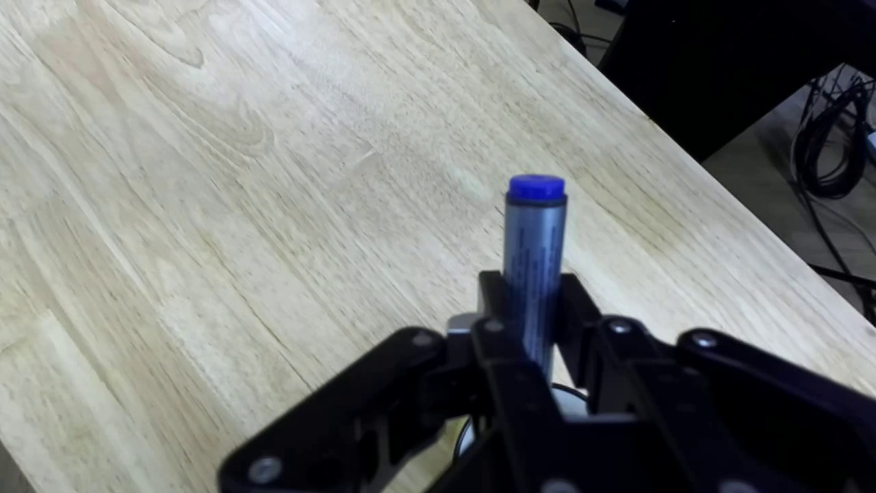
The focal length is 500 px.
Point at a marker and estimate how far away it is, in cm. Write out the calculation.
Position in the image: (535, 236)
Endpoints: (504, 275), (559, 280)
Size in pixels = √((559 − 504)² + (280 − 275)²) = 55 px
Real size ≈ 1.7 cm
Distance = focal length × real size ÷ size in pixels = 500 × 1.7 ÷ 55 = 15.5 cm
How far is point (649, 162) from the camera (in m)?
0.407
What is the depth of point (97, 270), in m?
0.367
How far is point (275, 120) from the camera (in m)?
0.402
